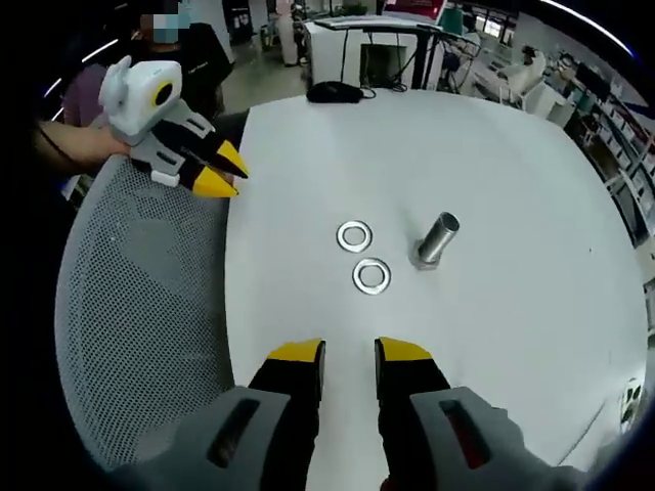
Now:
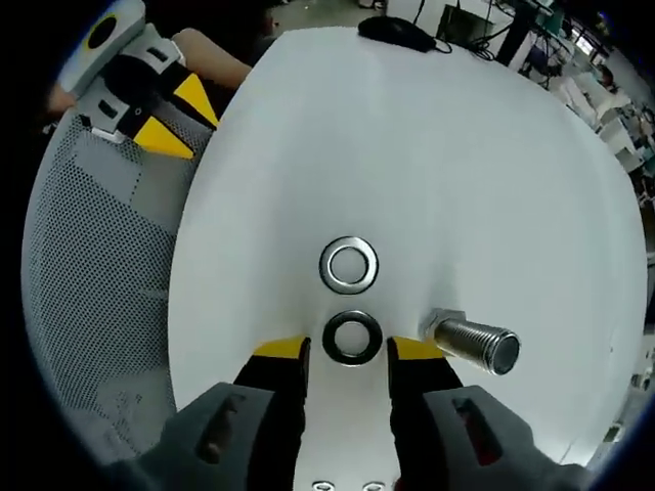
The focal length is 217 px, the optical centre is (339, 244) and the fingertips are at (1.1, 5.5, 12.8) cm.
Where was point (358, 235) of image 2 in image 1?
[355, 220]
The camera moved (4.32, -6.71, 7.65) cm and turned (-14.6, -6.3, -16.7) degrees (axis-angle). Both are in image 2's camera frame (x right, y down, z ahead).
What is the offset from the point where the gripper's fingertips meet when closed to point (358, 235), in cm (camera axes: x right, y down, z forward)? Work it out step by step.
In image 1: (355, 220)
Lens distortion: small
Without the rotation = (355, 220) rotated by (14.6, 6.3, 16.7) degrees = (396, 171)
Parallax in y = 171 - 235 = -64 px
Pixels from centre = 171 - 244 = -73 px
Depth = (focal length * move down - pixels from centre * move ahead) / parallax = (217 * (-6.71) - (-73) * 7.65) / (-64) = (-1456.07 - (-558.45)) / (-64) = -897.62 / (-64) = 14.0 cm
Right of the camera = (x - centre x) * depth / focal length = (358 - 339) * 14.0 / 217 = 1.2 cm
Down from the camera = (y - centre y) * depth / focal length = (235 - 244) * 14.0 / 217 = -0.6 cm
From the fingertips = (right, down, depth) - fingertips = (1.2, -0.6, 14.0) - (1.1, 5.5, 12.8) = (0.1, -6.1, 1.2) cm
Between the fingers? no
